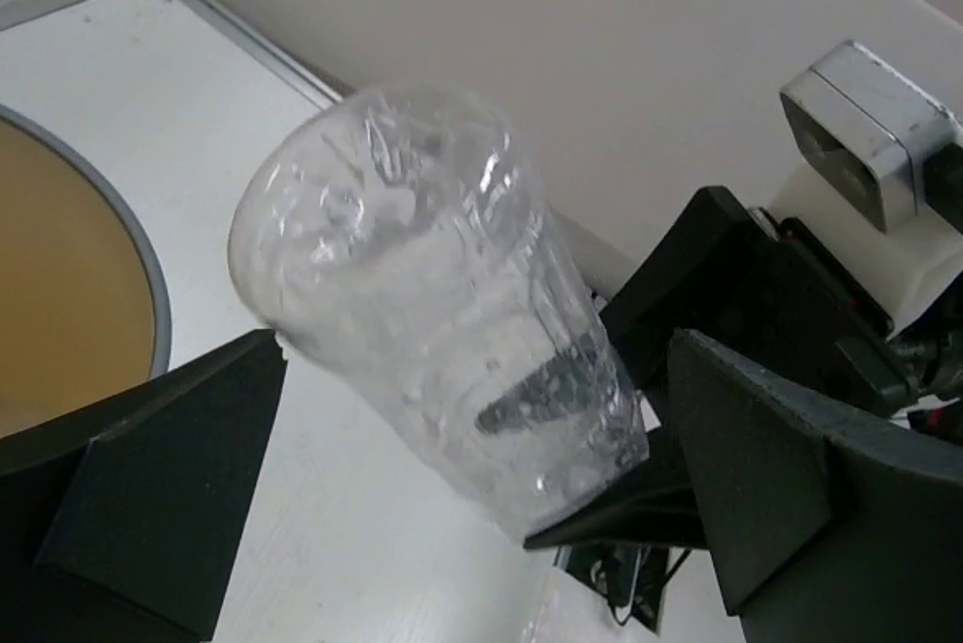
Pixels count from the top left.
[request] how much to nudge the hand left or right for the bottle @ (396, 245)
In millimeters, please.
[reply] About 17 mm to the left, I think.
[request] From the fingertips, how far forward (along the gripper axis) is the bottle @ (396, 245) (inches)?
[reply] I'd say 0.6 in.
